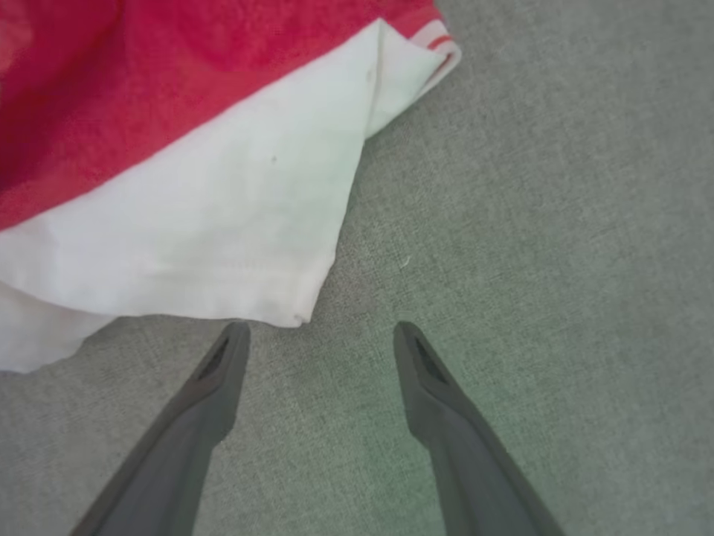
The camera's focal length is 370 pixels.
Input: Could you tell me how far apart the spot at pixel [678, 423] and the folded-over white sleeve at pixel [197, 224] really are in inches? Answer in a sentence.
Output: The Euclidean distance from the spot at pixel [678, 423] to the folded-over white sleeve at pixel [197, 224] measures 7.3 inches.
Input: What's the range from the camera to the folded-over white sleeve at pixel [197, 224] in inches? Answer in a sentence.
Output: Seen from the camera, the folded-over white sleeve at pixel [197, 224] lies at a depth of 3.9 inches.
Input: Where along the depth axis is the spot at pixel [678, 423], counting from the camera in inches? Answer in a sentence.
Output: The distance from the camera to the spot at pixel [678, 423] comes out to 5.8 inches.
